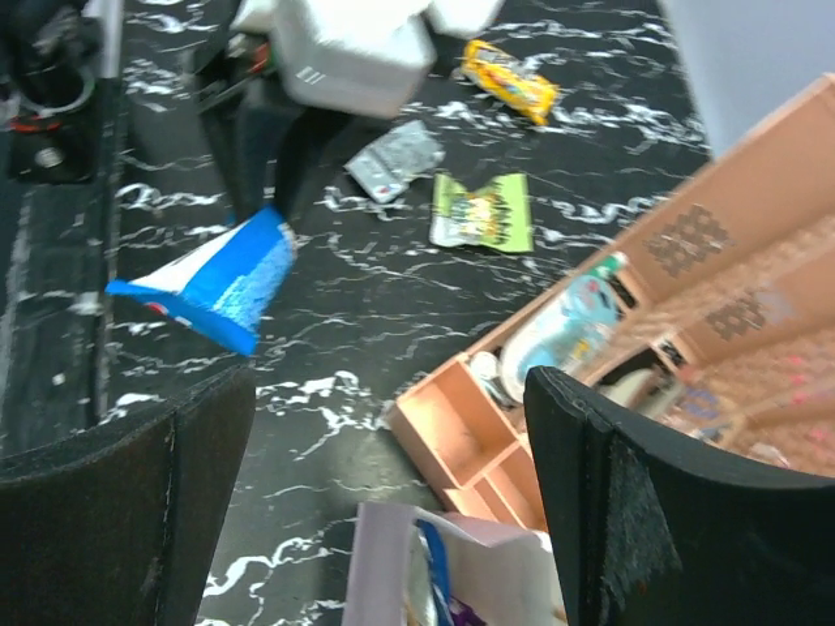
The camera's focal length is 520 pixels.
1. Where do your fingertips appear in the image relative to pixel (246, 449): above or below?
above
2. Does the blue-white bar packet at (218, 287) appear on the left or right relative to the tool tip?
left
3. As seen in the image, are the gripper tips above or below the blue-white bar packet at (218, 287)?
below
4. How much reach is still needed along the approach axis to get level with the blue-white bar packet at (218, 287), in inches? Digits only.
2.8
